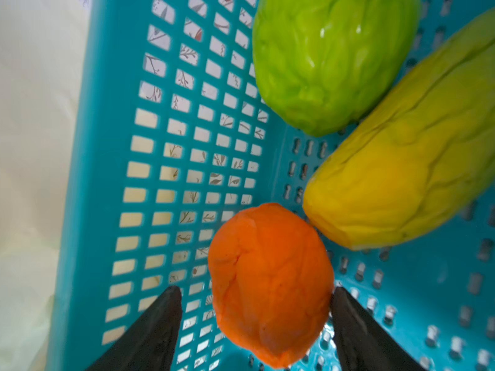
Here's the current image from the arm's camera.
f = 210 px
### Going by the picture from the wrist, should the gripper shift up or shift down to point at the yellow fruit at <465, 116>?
up

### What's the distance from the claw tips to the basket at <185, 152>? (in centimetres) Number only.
7.3

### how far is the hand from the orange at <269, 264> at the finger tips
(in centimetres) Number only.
2.0

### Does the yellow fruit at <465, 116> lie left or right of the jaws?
right

